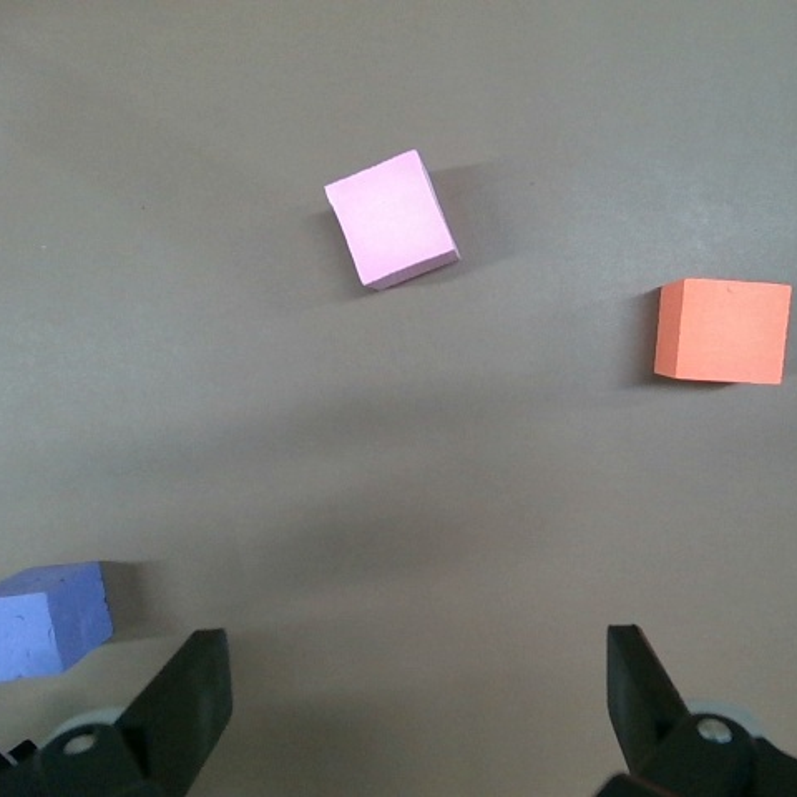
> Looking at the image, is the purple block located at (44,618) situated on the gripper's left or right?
Left.
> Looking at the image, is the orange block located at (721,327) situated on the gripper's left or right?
Right.
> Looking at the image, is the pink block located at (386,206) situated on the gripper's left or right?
Left.
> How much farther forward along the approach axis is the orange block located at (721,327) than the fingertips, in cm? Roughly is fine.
About 22 cm.
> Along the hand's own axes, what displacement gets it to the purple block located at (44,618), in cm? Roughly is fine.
Left 26 cm, down 11 cm and forward 25 cm.
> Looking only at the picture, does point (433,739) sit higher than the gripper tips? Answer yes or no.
No.
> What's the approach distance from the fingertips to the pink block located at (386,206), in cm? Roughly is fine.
About 23 cm.
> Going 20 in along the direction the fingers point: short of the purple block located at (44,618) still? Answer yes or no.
No.
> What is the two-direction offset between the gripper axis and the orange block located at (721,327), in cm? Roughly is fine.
Right 16 cm and up 8 cm.
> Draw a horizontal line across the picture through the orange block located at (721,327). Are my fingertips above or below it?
Below.
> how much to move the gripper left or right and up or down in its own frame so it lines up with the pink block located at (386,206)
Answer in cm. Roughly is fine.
Left 3 cm and up 15 cm.
